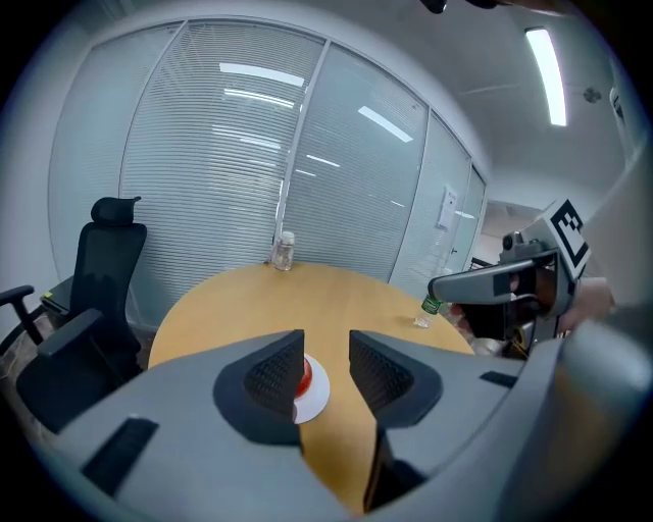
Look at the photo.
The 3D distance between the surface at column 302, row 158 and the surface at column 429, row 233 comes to 1428 mm.
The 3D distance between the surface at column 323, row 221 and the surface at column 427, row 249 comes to 1254 mm.
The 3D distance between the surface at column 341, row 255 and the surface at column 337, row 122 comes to 892 mm.
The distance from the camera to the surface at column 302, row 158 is 791 mm.
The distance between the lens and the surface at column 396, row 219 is 1198 mm.
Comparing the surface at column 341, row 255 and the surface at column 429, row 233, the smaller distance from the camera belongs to the surface at column 341, row 255.
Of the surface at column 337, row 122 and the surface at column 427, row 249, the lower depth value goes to the surface at column 337, row 122.
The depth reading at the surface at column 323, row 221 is 970 mm.
